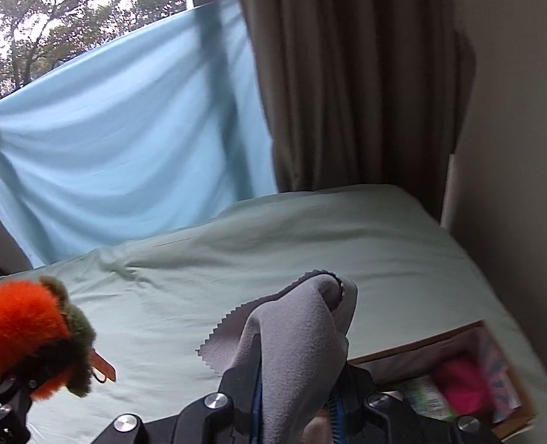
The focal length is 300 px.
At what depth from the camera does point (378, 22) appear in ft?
2.071

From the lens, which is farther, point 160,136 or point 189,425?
point 160,136

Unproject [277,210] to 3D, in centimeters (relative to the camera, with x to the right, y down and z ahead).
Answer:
(0.9, -2.9, 73.7)

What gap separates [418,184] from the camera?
893 mm

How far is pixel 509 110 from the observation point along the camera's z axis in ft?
1.654

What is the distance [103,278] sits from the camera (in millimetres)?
722

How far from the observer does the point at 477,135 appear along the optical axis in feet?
2.117

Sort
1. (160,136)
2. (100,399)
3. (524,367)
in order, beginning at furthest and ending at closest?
(160,136), (100,399), (524,367)

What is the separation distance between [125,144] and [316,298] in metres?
1.006

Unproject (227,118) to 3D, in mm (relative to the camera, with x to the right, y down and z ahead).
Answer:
(-149, -337, 924)

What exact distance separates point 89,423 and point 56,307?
465 millimetres

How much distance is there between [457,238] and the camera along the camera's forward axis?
821 millimetres

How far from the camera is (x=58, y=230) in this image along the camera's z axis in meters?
1.021

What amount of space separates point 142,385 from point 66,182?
2.811ft

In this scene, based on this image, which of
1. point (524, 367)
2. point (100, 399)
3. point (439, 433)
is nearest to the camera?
point (439, 433)

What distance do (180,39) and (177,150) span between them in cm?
37.9

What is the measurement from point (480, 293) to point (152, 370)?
65.4 centimetres

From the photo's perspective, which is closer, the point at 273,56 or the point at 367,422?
the point at 367,422

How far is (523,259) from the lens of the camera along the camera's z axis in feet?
1.731

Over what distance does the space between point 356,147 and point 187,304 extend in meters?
0.624

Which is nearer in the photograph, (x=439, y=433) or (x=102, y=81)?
(x=439, y=433)

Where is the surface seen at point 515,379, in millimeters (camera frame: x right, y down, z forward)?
(307, 187, 245)

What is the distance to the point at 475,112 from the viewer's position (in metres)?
0.631
